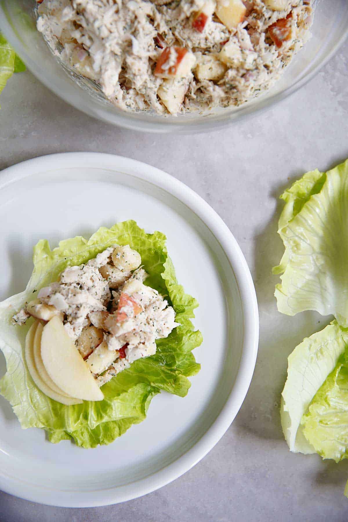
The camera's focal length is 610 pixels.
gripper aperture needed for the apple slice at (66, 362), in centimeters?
2.6 cm
